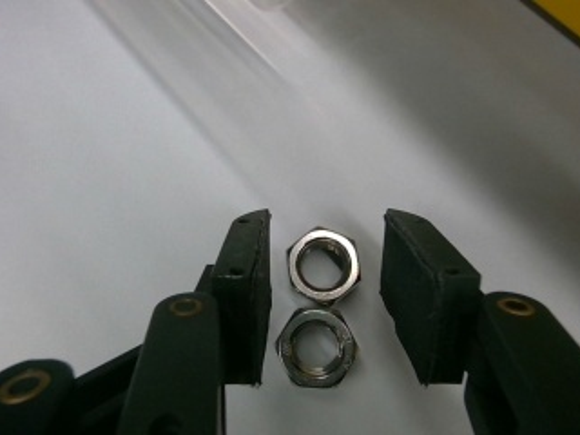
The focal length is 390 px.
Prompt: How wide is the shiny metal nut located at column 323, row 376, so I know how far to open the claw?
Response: 0.021 m

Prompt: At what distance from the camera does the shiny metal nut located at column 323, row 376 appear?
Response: 0.110 m

